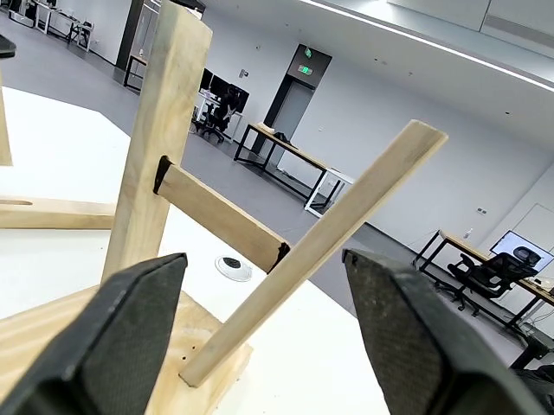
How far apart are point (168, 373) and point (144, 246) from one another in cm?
9.3

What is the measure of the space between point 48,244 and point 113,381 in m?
0.29

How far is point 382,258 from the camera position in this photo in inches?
3.27

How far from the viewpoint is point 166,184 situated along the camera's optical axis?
0.18 meters

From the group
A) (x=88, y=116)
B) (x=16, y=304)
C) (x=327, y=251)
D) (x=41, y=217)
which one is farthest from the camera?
(x=88, y=116)

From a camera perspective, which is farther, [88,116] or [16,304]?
[88,116]

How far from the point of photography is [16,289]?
0.682ft

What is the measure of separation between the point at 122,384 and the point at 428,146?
0.460 feet

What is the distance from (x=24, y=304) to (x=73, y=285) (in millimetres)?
39

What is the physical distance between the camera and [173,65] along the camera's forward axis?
14.9 centimetres

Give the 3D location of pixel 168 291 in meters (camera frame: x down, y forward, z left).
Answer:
(0.021, 0.086, 0.034)

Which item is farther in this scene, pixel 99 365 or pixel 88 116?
pixel 88 116

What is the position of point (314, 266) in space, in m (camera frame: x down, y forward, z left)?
(0.022, 0.144, -0.022)

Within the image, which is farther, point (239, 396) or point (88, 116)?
point (88, 116)

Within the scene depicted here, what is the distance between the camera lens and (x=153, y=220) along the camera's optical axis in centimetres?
20.0

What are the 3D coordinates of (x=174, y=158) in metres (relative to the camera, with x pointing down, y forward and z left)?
(-0.050, 0.189, 0.072)

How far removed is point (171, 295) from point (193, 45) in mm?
147

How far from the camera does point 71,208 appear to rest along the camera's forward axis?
0.986 feet

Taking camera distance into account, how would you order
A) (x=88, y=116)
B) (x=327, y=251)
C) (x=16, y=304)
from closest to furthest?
1. (x=327, y=251)
2. (x=16, y=304)
3. (x=88, y=116)

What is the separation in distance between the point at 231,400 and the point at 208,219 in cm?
15.7

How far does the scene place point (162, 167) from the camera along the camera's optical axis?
179 mm

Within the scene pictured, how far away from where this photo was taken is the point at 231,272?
1.219 ft

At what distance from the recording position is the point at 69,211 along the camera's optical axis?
297mm
